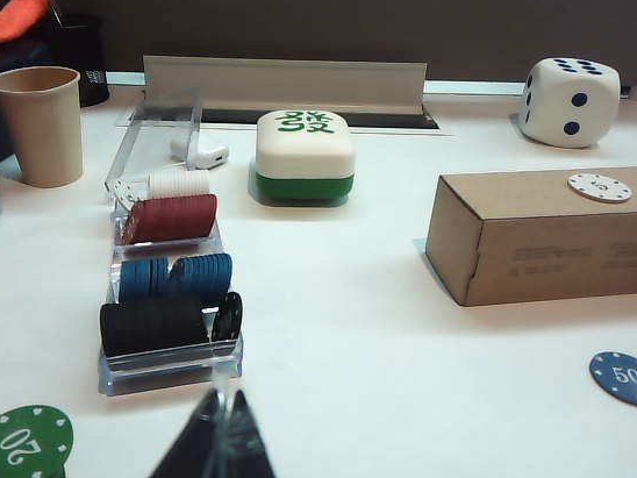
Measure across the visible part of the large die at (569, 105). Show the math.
Actual span ≈ 10.0 cm
Edges: (562, 147), (577, 60)
Span in pixels = √((577 - 562)² + (147 - 60)²) = 88 px
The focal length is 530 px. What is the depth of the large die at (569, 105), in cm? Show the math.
Distance = focal length · actual span / span in pixels = 530 · 10.0 / 88 = 60.2 cm
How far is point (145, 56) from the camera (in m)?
0.696
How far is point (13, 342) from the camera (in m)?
0.317
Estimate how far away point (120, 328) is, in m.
0.278
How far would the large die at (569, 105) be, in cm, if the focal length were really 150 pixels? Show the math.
Distance = focal length · actual span / span in pixels = 150 · 10.0 / 88 = 17.0 cm
